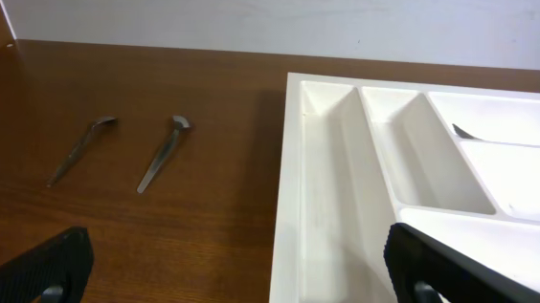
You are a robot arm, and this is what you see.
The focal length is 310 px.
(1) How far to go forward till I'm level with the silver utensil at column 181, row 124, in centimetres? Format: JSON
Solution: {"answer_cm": 30.2}
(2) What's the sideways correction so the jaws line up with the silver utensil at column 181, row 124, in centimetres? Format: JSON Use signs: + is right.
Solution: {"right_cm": -8.0}
